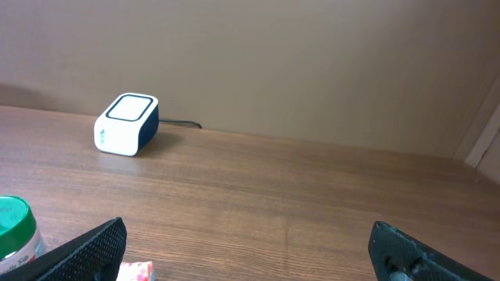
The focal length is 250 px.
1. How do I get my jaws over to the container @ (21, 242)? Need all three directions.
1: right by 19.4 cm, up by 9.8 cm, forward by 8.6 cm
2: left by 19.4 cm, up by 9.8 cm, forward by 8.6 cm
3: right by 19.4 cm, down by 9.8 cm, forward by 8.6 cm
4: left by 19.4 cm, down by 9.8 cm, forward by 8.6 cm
4
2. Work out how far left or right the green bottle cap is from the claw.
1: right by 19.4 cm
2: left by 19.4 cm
2
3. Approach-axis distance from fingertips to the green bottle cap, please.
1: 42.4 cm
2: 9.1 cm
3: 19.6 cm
2
